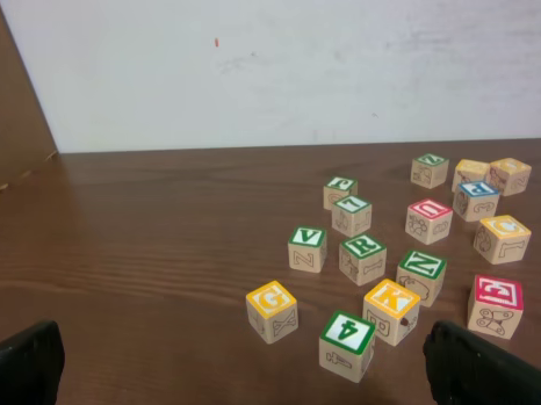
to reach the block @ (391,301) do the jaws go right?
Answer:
yep
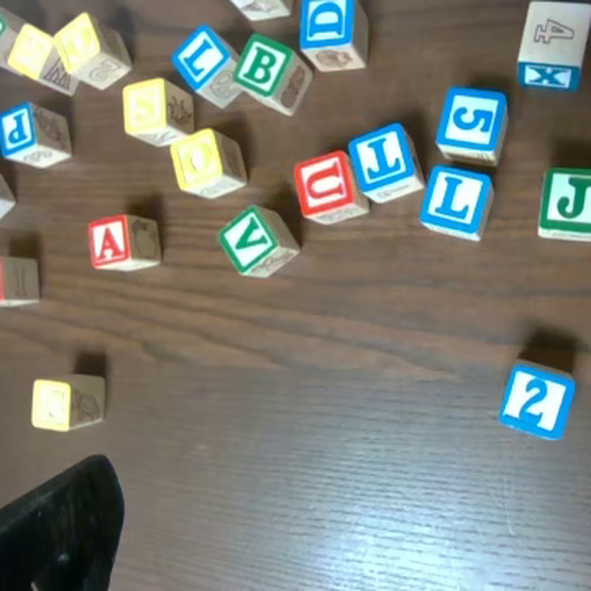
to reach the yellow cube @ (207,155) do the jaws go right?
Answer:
nope
